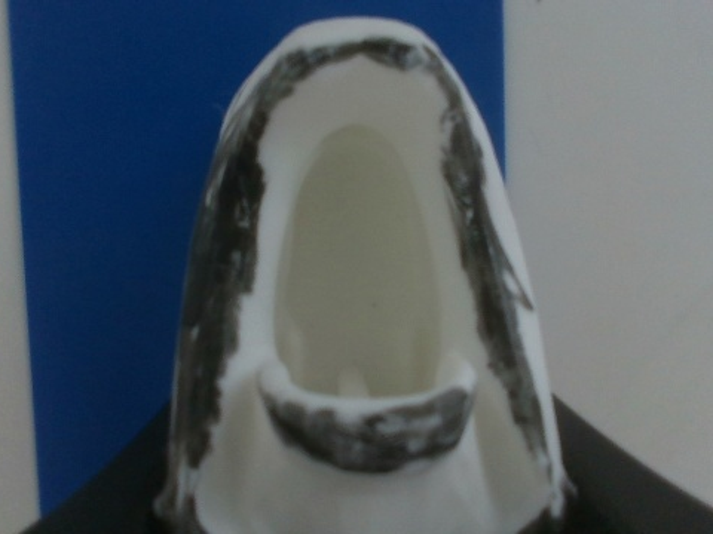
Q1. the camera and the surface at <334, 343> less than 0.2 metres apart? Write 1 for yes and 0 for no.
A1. 1

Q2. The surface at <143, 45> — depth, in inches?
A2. Close to 5.8 inches.

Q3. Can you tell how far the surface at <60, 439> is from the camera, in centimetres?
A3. The surface at <60, 439> sits about 15.0 centimetres away.

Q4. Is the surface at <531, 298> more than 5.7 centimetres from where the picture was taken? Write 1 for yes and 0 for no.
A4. 1

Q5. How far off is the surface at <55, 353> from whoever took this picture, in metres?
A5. 0.149 metres.

